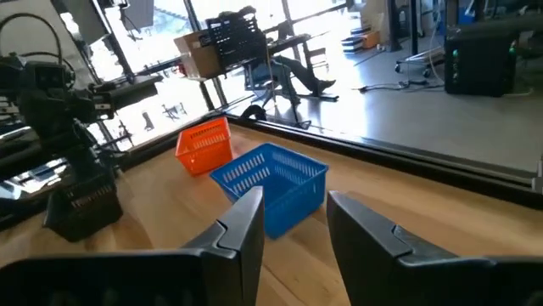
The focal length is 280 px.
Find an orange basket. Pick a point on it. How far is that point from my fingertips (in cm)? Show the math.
Where the fingertips would meet: at (304, 200), depth ~ 10.9 cm
Orange basket: at (202, 150), depth ~ 52.6 cm
Forward = object depth - fingertip depth = 52.6 - 10.9 = 41.7 cm
Right of the fingertips ~ -15.4 cm
Down from the fingertips ~ -2.5 cm
Distance = sqrt(forward**2 + right**2 + down**2) = sqrt(41.7**2 + (-15.4)**2 + (-2.5)**2) = 44.5 cm
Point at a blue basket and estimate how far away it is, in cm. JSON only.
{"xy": [270, 167], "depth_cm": 45.4}
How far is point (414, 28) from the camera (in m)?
3.604
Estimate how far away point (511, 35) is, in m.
2.083
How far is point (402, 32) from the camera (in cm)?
426.0
